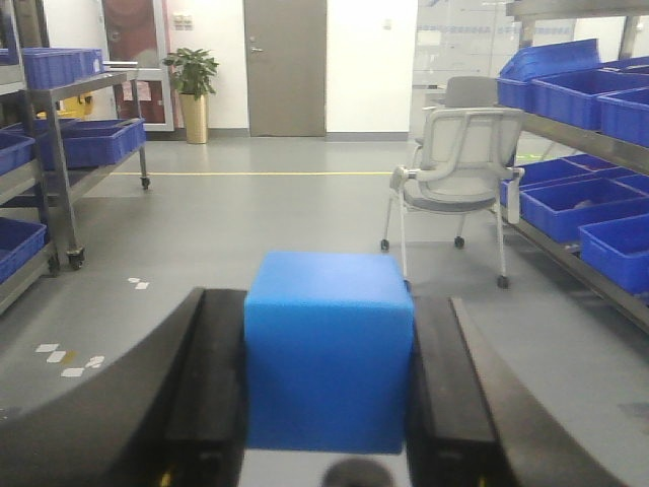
Q1. the depth at the spot at (593, 430)?
A1. Looks like 1.5 m.

Q2. How much more depth does the spot at (298, 464) have than the spot at (371, 299)?
A2. Just about 1.3 m.

Q3. is the blue block located at (330, 350) more distant from the lens than the spot at (336, 201)
A3. nope

Q4. 4 m: is the spot at (621, 337) farther than that from the camera?
A4. nope

Q5. Find the distance between the blue block located at (330, 350) and the spot at (336, 201).
A5. About 3.4 m.

Q6. distance from camera to the spot at (576, 292)?
A6. About 2.3 m.

